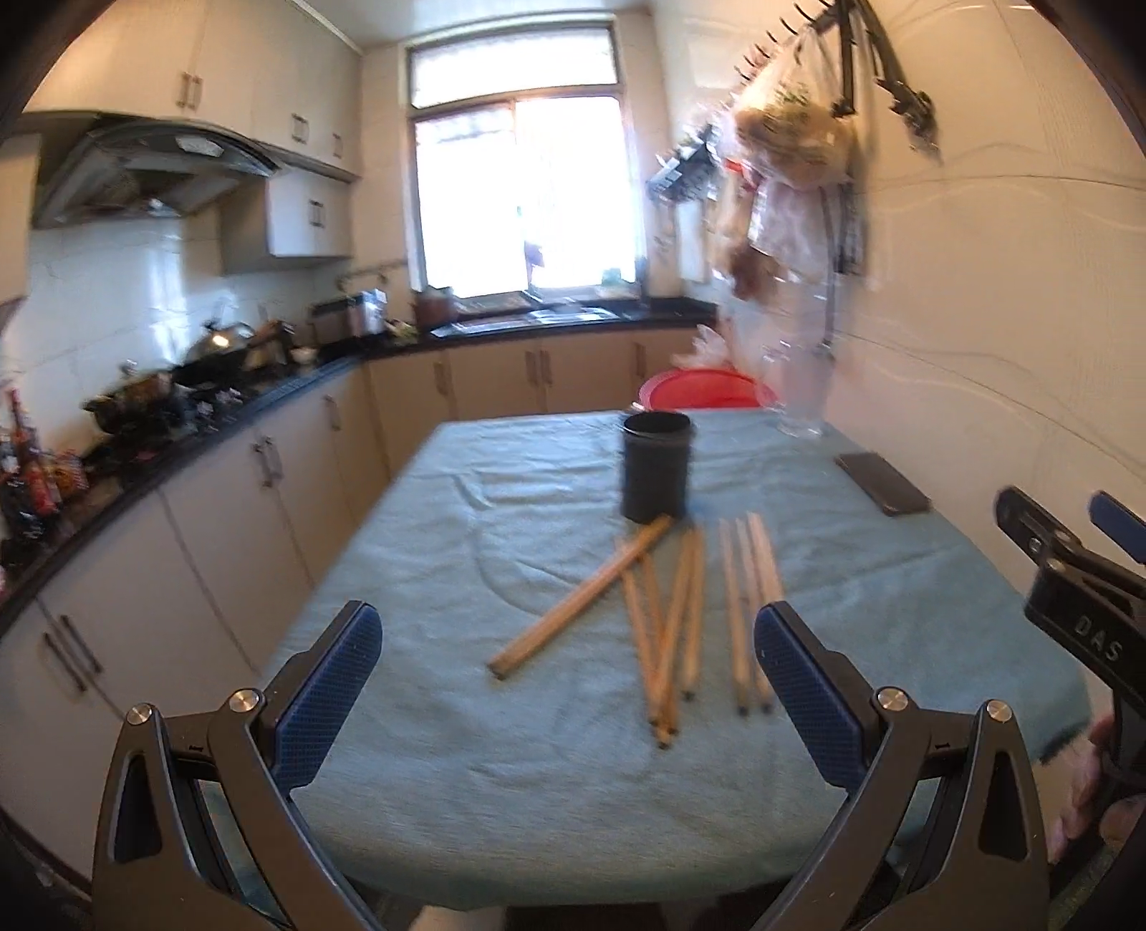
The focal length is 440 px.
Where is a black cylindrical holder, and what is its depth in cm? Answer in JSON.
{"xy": [656, 475], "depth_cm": 43.0}
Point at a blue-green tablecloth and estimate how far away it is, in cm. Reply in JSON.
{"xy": [466, 545], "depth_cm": 44.0}
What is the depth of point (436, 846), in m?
0.16
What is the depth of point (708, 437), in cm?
66.1
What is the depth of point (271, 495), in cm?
104.1
